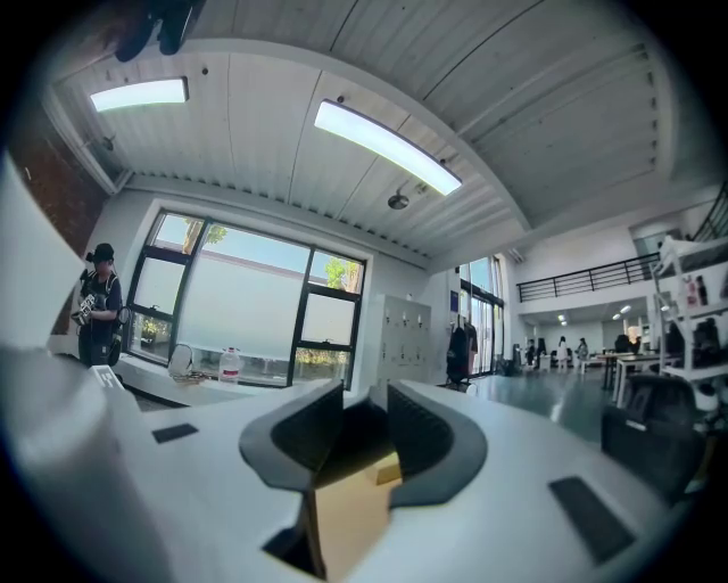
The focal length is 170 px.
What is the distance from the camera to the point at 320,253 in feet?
8.55

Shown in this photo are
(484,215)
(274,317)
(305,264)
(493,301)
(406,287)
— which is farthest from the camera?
(493,301)

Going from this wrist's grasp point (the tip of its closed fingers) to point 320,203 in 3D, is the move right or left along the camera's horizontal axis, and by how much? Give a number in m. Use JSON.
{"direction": "left", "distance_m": 0.590}

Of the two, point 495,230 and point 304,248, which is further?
point 304,248

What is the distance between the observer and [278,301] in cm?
224.0

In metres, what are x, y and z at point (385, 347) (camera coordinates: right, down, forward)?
(0.234, 0.652, 2.043)

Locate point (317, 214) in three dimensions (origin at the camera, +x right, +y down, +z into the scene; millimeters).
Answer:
(-685, -1144, 2254)

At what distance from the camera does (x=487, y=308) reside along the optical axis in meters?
4.43

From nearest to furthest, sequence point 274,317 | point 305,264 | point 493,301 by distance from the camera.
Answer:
point 274,317 → point 305,264 → point 493,301

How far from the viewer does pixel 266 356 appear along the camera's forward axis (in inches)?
81.28

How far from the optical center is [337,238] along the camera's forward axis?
243.6 cm

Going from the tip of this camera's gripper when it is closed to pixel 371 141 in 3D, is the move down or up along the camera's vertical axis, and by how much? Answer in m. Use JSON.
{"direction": "up", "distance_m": 1.068}

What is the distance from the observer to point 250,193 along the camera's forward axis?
182.8 cm

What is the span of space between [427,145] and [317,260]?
2056mm

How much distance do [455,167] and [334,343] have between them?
265.4 cm

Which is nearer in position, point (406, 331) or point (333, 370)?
point (406, 331)

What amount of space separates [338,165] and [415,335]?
2248mm

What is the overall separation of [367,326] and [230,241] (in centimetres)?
233.6

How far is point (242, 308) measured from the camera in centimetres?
201.1

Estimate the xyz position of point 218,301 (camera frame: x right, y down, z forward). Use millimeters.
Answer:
(-1962, 83, 1868)

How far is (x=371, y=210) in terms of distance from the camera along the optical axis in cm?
208.0

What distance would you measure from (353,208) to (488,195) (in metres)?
1.63

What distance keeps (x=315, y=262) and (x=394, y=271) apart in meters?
1.30

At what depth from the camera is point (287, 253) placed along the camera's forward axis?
2.38m

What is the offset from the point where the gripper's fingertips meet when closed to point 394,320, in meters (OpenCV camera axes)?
(0.369, 0.278, 2.064)

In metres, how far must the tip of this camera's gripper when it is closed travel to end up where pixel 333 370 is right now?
2.68
